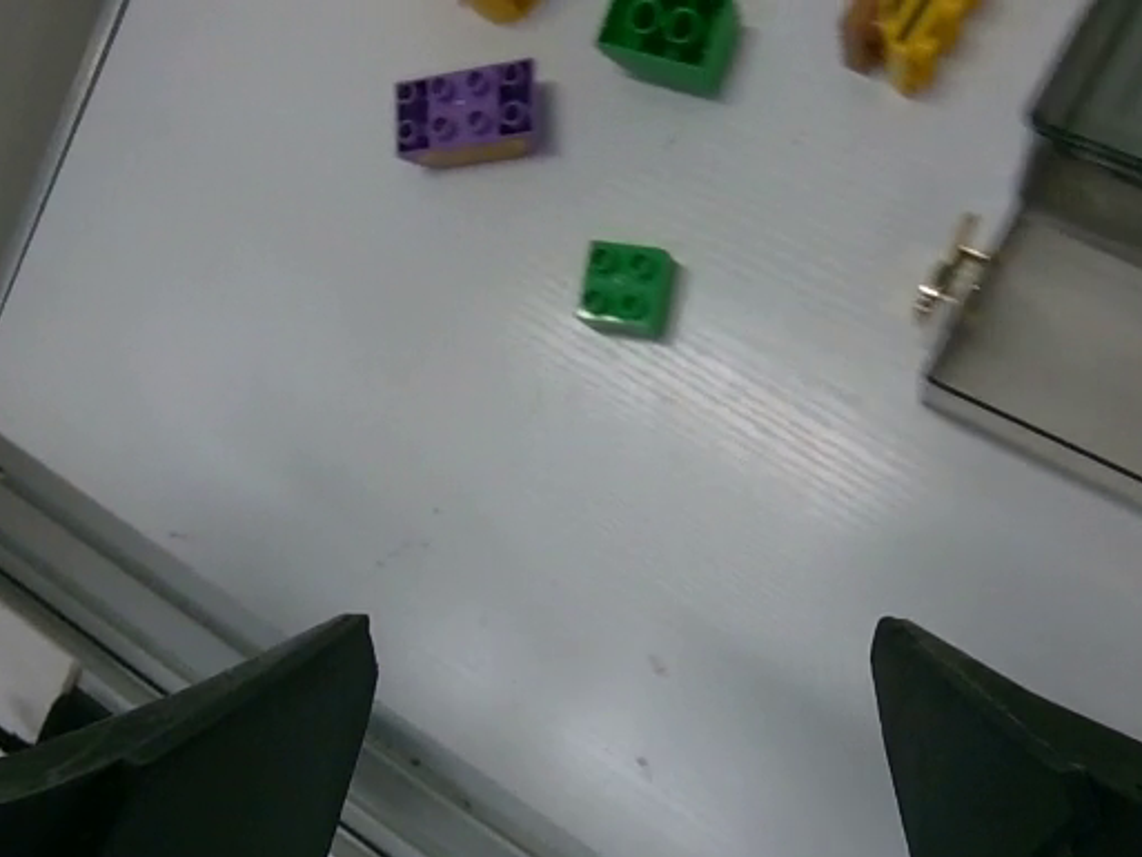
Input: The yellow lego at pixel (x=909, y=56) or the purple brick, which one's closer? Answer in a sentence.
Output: The yellow lego is nearer the lens.
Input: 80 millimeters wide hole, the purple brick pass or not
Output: yep
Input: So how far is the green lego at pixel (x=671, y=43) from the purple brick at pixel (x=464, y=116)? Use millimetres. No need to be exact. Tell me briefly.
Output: Straight line: 89 millimeters.
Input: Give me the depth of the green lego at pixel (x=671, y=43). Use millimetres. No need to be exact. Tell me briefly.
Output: Depth: 335 millimeters.
